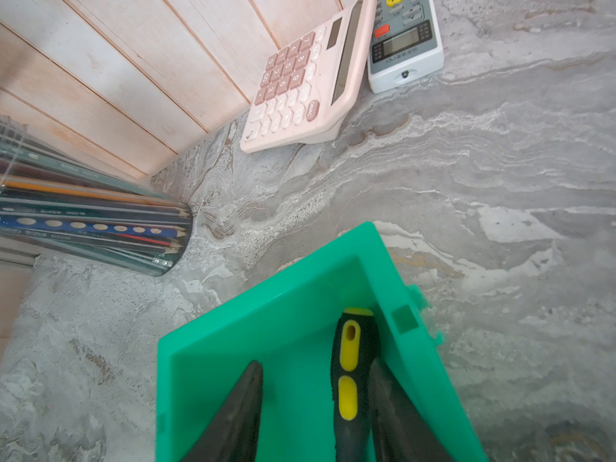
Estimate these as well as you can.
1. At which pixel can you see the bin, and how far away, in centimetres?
(x=242, y=316), 12 centimetres
